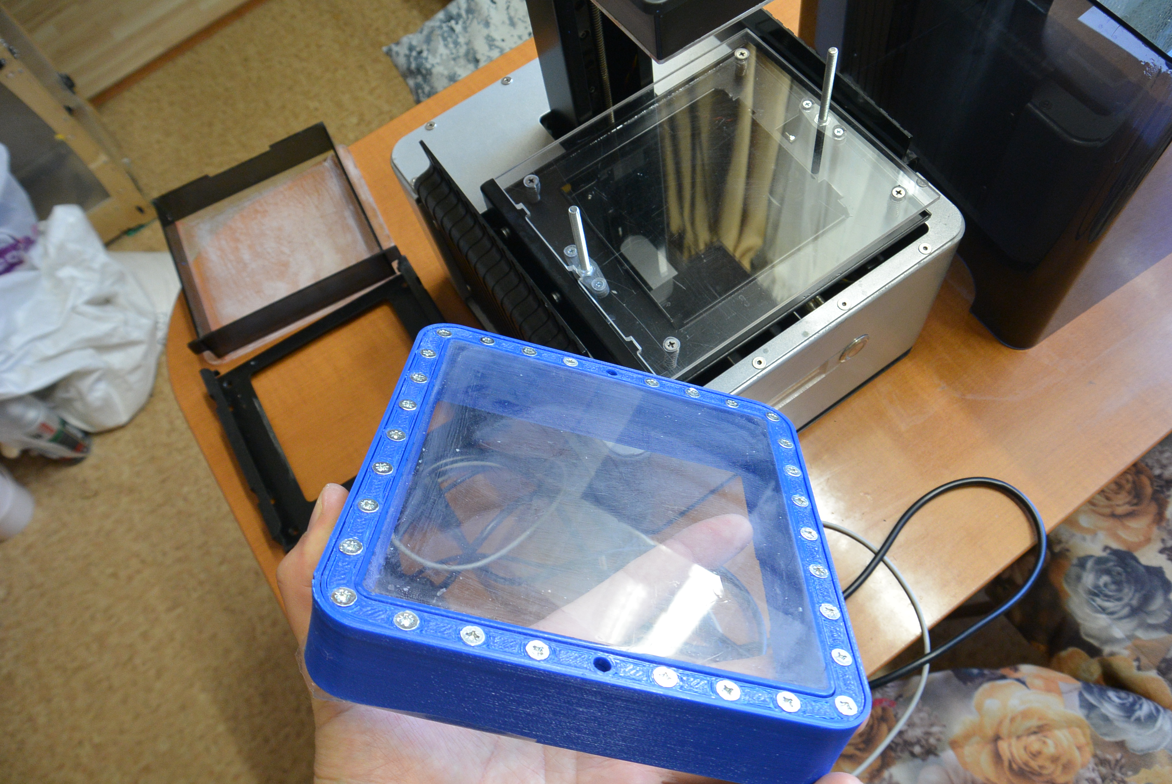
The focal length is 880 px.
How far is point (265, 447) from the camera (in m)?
0.703
